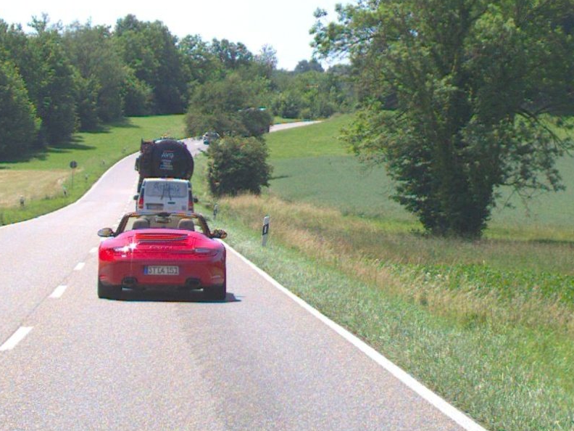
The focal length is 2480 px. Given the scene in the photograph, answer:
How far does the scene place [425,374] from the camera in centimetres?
2137

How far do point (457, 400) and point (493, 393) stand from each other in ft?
1.05

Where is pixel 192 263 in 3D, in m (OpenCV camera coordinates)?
(-1.30, 0.66, 34.01)

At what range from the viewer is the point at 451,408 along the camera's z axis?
1808 centimetres

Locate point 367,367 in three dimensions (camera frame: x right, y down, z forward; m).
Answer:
(0.71, 1.33, 21.93)

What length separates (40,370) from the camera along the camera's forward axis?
832 inches

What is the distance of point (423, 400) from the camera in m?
18.6

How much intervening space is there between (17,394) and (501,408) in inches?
149

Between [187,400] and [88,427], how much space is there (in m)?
2.13

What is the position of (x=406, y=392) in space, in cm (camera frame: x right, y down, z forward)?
(93, 137, 1932)

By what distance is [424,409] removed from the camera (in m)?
17.9

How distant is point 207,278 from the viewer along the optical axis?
112 feet

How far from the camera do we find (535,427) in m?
15.9

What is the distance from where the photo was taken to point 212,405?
58.7ft

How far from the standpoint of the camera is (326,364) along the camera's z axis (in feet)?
73.1
